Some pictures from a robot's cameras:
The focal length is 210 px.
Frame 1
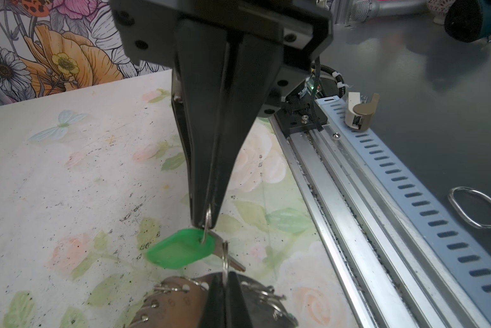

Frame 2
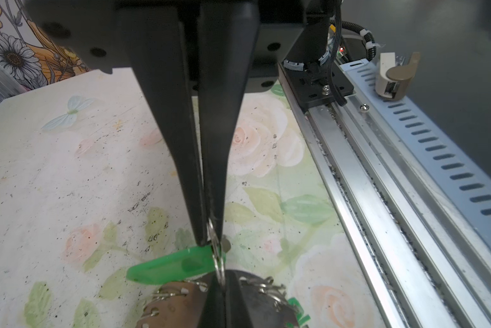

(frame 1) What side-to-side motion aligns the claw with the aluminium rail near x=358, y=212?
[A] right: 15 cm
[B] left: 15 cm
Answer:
[A] right: 15 cm
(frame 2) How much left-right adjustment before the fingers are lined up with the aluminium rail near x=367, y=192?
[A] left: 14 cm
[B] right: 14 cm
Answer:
[B] right: 14 cm
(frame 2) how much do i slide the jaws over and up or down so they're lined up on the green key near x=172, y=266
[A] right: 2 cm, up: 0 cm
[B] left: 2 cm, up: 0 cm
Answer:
[B] left: 2 cm, up: 0 cm
